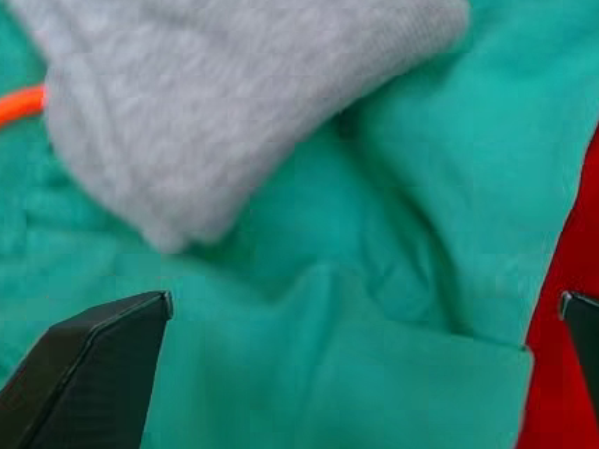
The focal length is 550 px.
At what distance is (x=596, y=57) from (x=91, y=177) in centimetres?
13.2

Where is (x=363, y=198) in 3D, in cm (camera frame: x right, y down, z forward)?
(1.9, -0.7, 15.8)

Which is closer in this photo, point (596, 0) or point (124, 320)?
point (124, 320)

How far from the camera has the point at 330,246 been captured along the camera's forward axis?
0.484 ft

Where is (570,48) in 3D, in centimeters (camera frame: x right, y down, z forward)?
(7.2, -4.7, 14.1)

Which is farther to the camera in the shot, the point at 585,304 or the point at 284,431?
the point at 284,431

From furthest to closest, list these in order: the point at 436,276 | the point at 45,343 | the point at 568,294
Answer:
the point at 436,276 → the point at 568,294 → the point at 45,343

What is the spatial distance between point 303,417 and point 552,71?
0.11 m

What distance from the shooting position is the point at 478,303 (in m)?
0.13

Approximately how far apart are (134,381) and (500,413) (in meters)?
0.09

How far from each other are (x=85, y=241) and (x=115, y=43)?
0.167ft

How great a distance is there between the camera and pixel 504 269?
0.432 ft

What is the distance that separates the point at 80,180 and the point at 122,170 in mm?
23

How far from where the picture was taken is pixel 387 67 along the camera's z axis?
0.13m

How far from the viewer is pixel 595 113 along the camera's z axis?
134mm

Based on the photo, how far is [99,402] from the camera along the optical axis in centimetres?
7.5

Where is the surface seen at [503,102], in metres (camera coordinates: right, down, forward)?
(0.052, -0.031, 0.137)

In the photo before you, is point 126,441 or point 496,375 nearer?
point 126,441

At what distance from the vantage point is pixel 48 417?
0.206ft

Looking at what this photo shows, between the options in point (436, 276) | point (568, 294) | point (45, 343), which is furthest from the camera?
point (436, 276)

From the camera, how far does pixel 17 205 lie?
15.8 centimetres

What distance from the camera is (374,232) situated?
0.15 m

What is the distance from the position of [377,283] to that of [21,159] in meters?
0.11
